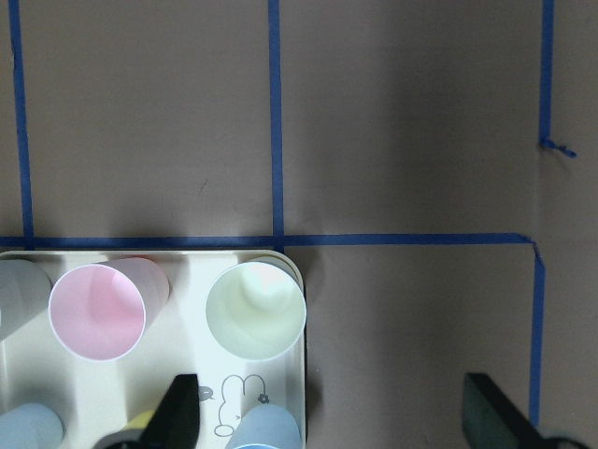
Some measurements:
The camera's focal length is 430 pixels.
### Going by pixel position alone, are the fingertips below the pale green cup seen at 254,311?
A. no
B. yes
B. yes

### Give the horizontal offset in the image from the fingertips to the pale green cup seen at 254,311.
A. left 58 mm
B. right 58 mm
A. left 58 mm

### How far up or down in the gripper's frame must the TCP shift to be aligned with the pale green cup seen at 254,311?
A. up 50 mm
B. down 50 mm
B. down 50 mm

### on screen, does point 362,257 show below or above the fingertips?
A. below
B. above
B. above

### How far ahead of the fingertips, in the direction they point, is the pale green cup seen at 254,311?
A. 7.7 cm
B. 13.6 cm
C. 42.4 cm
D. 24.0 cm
D. 24.0 cm

